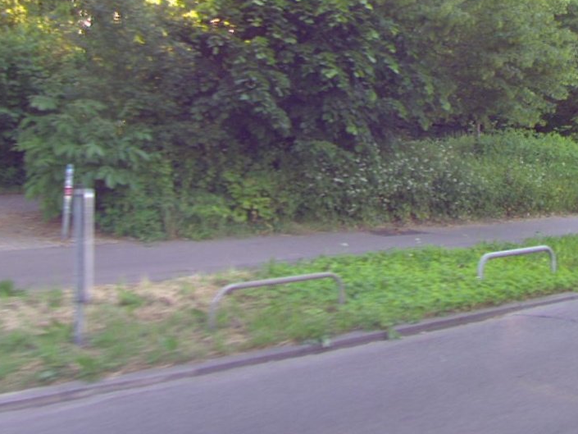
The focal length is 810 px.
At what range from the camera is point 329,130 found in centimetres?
1291

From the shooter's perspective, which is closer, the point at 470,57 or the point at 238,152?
the point at 238,152

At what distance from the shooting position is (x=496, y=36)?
46.0ft

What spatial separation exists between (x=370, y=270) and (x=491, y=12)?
6713mm

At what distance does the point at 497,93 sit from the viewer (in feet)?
49.6

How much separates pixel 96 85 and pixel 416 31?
6.71 m

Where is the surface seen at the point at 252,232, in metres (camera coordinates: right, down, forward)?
(-0.54, 0.22, 11.86)

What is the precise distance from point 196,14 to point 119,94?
180cm

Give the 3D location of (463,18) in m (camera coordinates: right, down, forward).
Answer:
(2.77, -3.04, 12.94)

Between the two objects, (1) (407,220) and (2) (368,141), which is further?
(1) (407,220)

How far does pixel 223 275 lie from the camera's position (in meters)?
8.44

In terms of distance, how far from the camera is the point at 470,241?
12223 millimetres

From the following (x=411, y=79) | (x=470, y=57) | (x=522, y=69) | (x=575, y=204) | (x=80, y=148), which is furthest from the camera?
(x=575, y=204)

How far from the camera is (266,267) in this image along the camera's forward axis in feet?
29.0

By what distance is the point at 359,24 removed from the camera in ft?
41.9

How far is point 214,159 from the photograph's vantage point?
12.6 m

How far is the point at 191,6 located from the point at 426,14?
388 centimetres

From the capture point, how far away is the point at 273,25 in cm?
1264

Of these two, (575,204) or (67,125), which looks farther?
(575,204)

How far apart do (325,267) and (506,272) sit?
1961mm

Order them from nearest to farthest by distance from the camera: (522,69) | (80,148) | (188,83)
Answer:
(80,148), (188,83), (522,69)

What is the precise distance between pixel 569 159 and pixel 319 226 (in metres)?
9.64

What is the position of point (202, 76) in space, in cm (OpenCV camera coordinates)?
(-133, -206, 1229)
